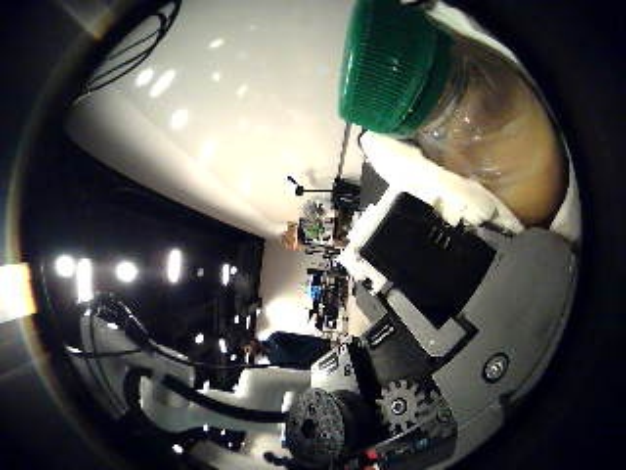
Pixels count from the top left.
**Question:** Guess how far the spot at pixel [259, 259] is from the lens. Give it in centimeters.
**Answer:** Around 671.0 cm.

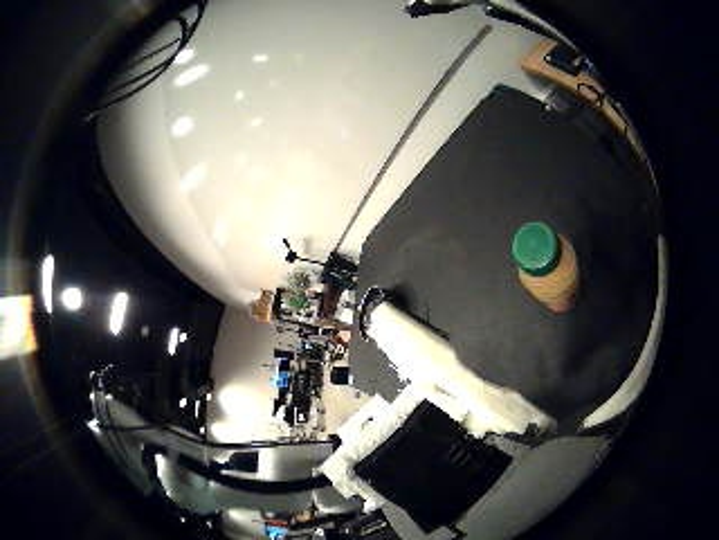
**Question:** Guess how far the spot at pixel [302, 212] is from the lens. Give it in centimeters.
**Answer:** Around 106.7 cm.

